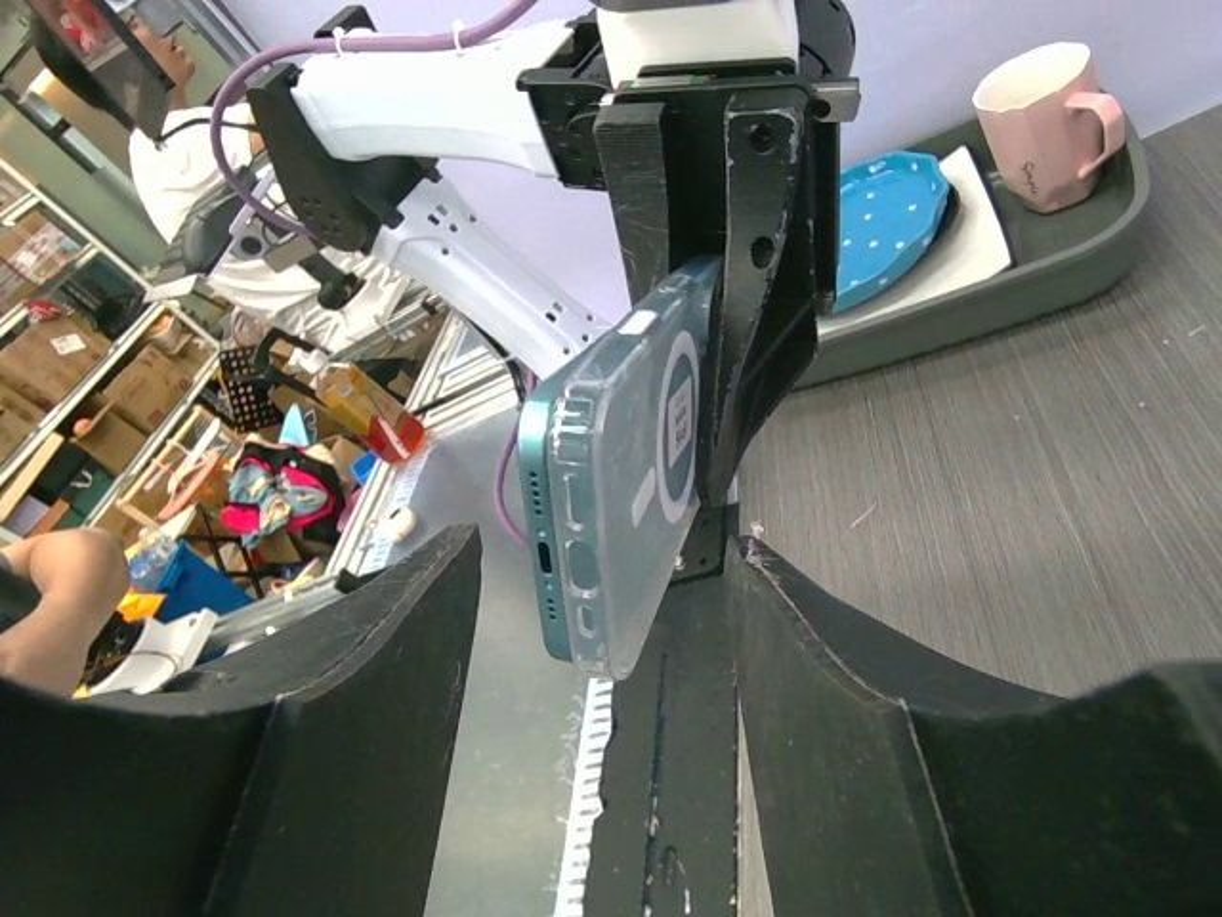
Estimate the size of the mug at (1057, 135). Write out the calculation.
True size ≈ 12.6 cm
Edges: (1018, 56), (1088, 196)
Size in pixels = √((1088 − 1018)² + (196 − 56)²) = 157 px
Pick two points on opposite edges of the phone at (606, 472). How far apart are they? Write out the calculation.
True size ≈ 8.3 cm
Edges: (586, 670), (622, 320)
Size in pixels = √((622 − 586)² + (670 − 320)²) = 352 px
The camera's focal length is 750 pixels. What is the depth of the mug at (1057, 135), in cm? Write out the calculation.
Depth = focal length × true size / size in pixels = 750 × 12.6 / 157 = 60.2 cm
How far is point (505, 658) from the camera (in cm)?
66.1
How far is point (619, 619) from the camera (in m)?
0.17
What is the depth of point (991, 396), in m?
0.55
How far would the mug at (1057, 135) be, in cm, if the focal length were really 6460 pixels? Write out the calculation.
Depth = focal length × true size / size in pixels = 6460 × 12.6 / 157 = 518.4 cm
